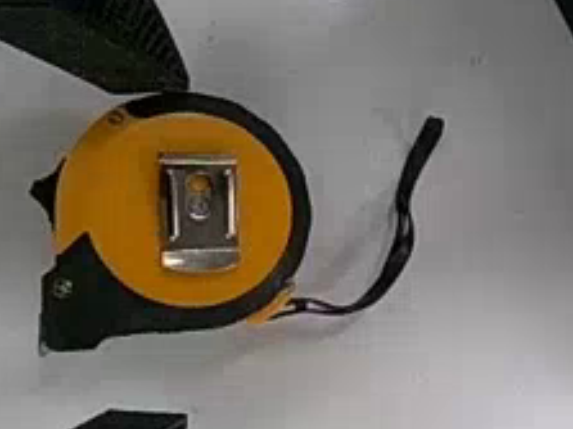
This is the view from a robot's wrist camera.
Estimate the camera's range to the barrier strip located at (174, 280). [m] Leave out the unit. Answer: Not found
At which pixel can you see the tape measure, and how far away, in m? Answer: (178, 214), 0.169 m
